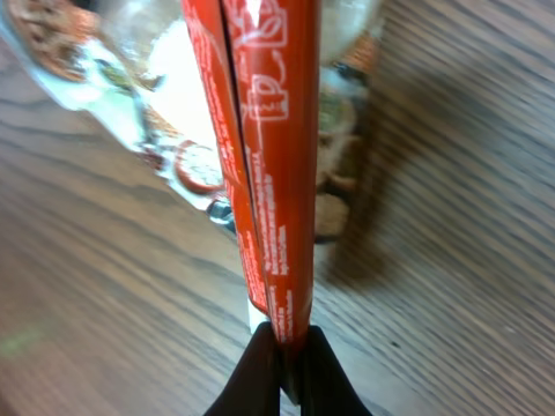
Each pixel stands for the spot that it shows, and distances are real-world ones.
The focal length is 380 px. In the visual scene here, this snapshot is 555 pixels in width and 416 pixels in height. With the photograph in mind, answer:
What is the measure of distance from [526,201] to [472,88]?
0.124 feet

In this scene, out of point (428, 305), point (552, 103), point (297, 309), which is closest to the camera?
point (297, 309)

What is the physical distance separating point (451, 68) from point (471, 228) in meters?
0.050

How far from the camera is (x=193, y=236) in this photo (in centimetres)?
15.9

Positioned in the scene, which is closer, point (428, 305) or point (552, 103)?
point (552, 103)

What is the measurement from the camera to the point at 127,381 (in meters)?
0.189

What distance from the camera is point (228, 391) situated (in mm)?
62

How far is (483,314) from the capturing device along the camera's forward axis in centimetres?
11.7

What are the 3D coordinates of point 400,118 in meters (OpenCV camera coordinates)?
(0.040, -0.029, 0.119)

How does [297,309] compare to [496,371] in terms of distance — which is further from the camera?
[496,371]

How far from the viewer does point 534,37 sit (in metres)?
0.101

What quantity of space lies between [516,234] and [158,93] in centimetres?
11.9

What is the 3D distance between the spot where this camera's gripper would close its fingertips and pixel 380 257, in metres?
0.049

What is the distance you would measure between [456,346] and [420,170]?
6.0 cm

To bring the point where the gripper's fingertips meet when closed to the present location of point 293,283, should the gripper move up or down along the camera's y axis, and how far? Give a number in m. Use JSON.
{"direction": "up", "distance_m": 0.020}

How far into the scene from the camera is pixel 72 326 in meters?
0.200

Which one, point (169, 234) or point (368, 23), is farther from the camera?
point (169, 234)

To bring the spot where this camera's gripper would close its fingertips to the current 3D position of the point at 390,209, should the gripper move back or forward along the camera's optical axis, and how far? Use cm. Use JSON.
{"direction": "forward", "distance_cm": 3.0}

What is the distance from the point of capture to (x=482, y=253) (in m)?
0.115

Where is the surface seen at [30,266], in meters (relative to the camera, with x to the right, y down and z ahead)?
(-0.132, 0.031, 0.206)

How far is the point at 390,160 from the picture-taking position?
0.122 meters

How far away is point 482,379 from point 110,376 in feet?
0.563

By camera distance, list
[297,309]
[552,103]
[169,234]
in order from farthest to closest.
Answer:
1. [169,234]
2. [552,103]
3. [297,309]

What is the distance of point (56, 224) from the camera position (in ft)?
0.633

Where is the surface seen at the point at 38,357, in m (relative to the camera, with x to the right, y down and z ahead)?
(-0.134, 0.084, 0.216)

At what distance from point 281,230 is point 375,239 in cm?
7.3

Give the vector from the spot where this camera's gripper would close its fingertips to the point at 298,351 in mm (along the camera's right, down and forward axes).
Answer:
(0, -3, -14)
